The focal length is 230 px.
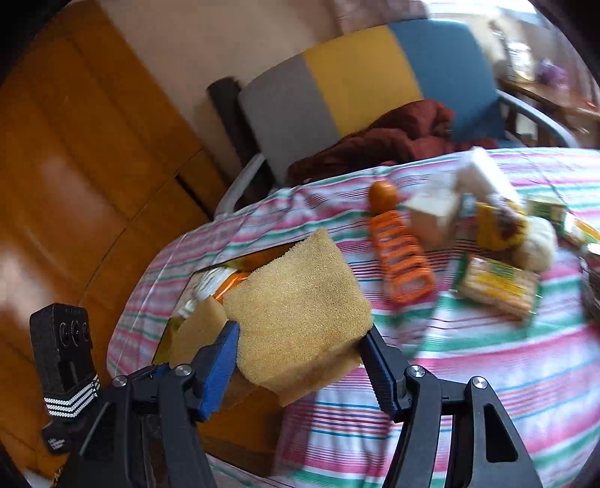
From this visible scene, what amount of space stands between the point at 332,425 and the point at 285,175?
3.391ft

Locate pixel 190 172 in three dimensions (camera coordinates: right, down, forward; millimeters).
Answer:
(-633, -527, 1166)

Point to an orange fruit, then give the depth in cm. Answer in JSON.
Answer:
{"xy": [383, 192], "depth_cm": 31.1}

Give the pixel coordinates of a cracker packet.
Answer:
(499, 289)

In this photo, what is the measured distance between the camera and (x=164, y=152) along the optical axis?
3.276 feet

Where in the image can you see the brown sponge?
(199, 327)

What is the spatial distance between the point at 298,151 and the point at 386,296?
876 millimetres

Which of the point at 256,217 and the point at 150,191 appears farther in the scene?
the point at 150,191

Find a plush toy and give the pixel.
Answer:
(499, 222)

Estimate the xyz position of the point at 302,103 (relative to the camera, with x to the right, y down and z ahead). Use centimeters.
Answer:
(1.3, -65.3, 78.2)

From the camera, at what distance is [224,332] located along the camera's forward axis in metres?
0.106

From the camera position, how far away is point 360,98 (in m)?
0.694

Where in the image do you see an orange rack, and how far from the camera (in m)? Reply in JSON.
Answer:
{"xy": [401, 263], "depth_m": 0.242}

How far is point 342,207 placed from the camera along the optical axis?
1.232ft

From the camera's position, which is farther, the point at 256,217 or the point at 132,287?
the point at 132,287

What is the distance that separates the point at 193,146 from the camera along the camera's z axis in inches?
46.81

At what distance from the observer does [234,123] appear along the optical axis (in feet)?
3.184

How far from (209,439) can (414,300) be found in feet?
1.013

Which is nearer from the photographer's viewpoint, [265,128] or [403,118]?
[403,118]

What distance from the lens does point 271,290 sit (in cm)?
12.5

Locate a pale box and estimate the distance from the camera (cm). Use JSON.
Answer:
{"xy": [431, 218], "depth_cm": 22.4}

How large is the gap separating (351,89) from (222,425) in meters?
1.022

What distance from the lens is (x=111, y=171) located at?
73.0cm
